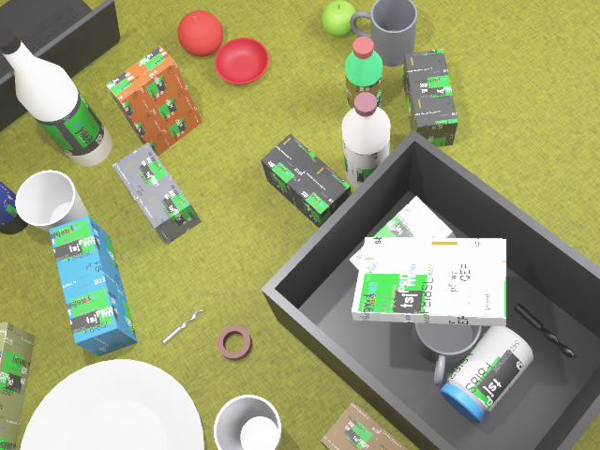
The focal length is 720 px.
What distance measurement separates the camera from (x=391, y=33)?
1123 millimetres

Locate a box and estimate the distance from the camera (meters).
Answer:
[429, 97], 1.096 meters

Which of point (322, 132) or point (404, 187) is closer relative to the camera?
point (404, 187)

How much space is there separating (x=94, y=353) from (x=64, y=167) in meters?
0.328

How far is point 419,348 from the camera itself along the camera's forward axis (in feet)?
3.301

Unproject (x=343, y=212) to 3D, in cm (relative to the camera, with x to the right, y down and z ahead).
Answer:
(5.7, -1.7, 93.9)

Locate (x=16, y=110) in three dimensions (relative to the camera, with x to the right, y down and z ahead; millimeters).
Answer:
(-465, -189, 1197)

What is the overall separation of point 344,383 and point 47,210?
1.775 ft

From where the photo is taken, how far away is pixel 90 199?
1171mm

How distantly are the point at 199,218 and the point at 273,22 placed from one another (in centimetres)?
38.8

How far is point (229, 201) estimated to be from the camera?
114.7 centimetres

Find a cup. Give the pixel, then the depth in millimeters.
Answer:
[49, 201], 1147 millimeters

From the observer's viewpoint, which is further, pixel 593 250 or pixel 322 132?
pixel 322 132

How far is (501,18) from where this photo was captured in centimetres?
122.4

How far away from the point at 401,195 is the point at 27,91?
1.835 feet

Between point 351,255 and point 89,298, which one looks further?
point 351,255

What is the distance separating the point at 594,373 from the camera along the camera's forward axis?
0.982 meters

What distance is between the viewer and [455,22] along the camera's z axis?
122.9cm

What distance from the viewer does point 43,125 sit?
107.0cm

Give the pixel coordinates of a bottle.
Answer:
(54, 102)
